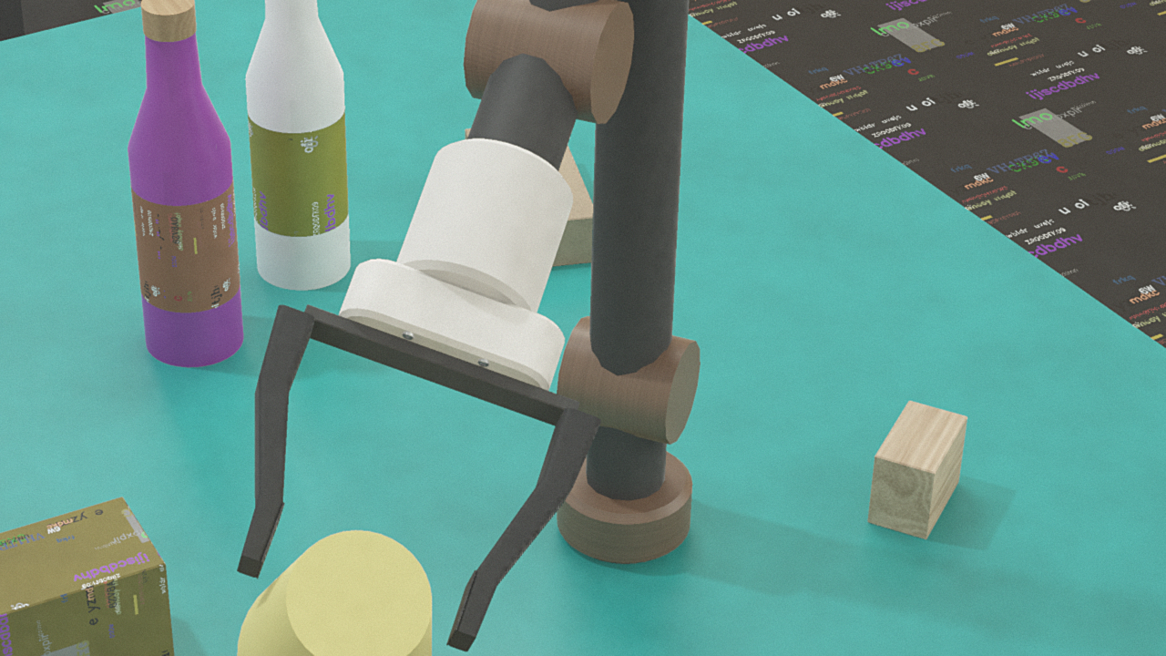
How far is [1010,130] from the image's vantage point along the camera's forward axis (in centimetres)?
320.5

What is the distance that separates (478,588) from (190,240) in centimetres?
50.6

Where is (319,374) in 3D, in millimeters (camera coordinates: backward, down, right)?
(-1510, 28, -160)

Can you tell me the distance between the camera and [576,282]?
62.96 inches

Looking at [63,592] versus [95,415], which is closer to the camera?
[63,592]

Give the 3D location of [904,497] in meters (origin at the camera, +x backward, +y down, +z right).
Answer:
(-1.380, 0.094, 0.178)

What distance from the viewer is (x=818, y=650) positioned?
4.301 feet

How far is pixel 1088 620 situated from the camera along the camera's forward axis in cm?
133.6

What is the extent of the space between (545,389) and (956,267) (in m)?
0.620

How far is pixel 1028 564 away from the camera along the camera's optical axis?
137.4 centimetres

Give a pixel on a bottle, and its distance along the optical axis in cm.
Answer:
[183, 200], 144.6 cm

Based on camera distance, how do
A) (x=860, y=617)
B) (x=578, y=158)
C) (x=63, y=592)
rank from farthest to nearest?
(x=578, y=158), (x=860, y=617), (x=63, y=592)

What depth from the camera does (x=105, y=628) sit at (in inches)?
49.19

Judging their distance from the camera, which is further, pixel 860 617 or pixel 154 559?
pixel 860 617

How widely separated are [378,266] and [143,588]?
0.280 meters

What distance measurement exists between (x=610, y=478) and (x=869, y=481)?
17.1cm

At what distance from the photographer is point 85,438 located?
1.451 metres

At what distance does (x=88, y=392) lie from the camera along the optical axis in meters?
1.489
